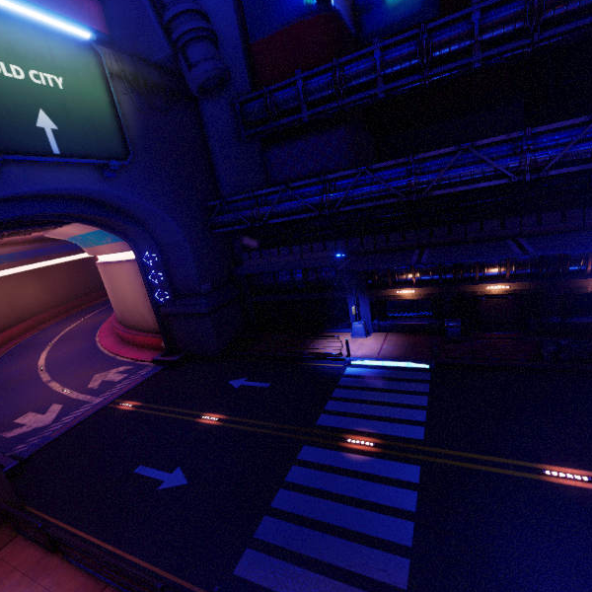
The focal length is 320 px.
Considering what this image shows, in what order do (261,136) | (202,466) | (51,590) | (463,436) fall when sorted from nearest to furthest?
1. (51,590)
2. (463,436)
3. (202,466)
4. (261,136)

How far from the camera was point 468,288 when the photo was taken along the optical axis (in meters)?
18.3

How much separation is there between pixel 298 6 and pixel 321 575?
29.8 metres

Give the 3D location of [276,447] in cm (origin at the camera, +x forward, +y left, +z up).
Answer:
(1318, 79, -637)

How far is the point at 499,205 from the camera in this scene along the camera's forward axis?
57.5ft

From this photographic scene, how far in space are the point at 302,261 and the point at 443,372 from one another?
1145 cm

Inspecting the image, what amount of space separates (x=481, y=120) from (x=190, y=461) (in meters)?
30.1

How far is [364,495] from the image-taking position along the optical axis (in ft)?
33.6

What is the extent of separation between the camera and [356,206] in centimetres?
1832

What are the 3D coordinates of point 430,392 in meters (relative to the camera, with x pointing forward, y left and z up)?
(14.70, -6.38, -4.56)

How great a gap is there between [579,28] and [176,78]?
22267mm

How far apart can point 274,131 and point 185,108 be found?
20.3ft

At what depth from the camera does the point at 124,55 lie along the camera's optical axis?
17.6 metres

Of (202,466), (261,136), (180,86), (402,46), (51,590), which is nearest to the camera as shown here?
(51,590)

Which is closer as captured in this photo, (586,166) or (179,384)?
(586,166)

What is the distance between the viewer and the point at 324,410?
14898 mm

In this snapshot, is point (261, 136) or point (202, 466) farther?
point (261, 136)

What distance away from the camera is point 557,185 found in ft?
53.0

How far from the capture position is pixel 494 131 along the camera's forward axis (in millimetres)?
24331

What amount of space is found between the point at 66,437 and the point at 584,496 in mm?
22123

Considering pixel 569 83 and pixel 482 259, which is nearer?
pixel 482 259

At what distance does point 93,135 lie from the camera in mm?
15589

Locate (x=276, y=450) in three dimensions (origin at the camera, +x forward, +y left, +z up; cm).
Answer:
(1301, 78, -642)
